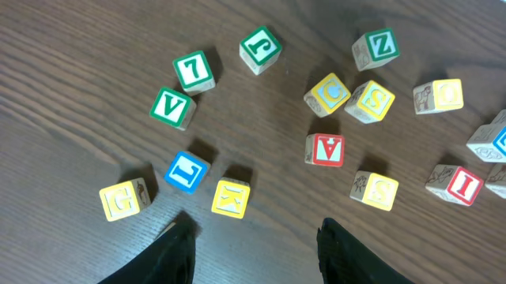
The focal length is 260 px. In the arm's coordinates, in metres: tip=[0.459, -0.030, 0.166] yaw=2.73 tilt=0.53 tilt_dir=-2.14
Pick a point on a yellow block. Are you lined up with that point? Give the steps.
Yellow block: pixel (232, 189)
Where the gripper would land: (239, 189)
Error right in the image ≈ -0.006 m
Error up in the image ≈ -0.001 m
Image right, in the arm's axes = (cos(yaw), sin(yaw)) = (cos(2.73), sin(2.73)) = (-0.916, 0.400)
Image up, in the arm's axes = (-sin(yaw), cos(yaw)) = (-0.400, -0.916)
Move = error right × image right + error up × image up = -0.006 × (-0.916, 0.400) + (-0.001) × (-0.400, -0.916) = (0.006, -0.001) m
New position = tip + move = (0.459, -0.030) + (0.006, -0.001) = (0.465, -0.031) m
Length of the move = √(0.006² + (-0.001)²) = 0.006 m
Lined up (within 0.02 m)? 0.006 < 0.02, so yes
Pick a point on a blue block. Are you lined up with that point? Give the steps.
Blue block: pixel (186, 172)
Where the gripper would land: (239, 189)
Error right in the image ≈ -0.048 m
Error up in the image ≈ 0.015 m
Image right, in the arm's axes = (cos(yaw), sin(yaw)) = (cos(2.73), sin(2.73)) = (-0.916, 0.400)
Image up, in the arm's axes = (-sin(yaw), cos(yaw)) = (-0.400, -0.916)
Move = error right × image right + error up × image up = -0.048 × (-0.916, 0.400) + 0.015 × (-0.400, -0.916) = (0.038, -0.033) m
New position = tip + move = (0.459, -0.030) + (0.038, -0.033) = (0.497, -0.063) m
Length of the move = √(0.038² + (-0.033)²) = 0.050 m
Lined up (within 0.02 m)? 0.050 ≥ 0.02, so no
